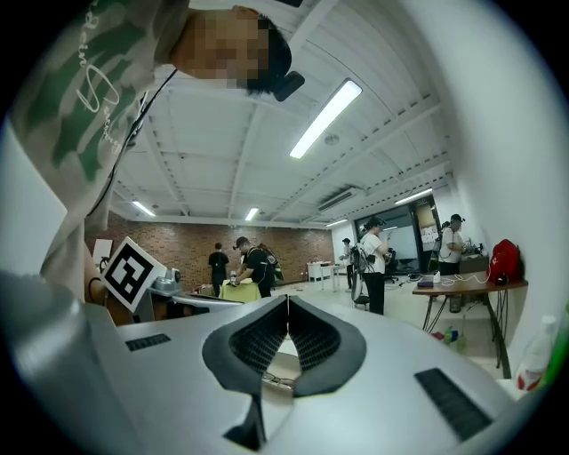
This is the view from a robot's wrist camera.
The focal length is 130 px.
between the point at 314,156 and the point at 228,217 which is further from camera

the point at 228,217

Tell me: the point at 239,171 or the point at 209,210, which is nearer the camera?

the point at 239,171

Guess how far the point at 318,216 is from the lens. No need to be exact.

478 centimetres

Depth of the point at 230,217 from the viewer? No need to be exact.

468 centimetres

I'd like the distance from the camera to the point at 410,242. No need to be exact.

360 centimetres

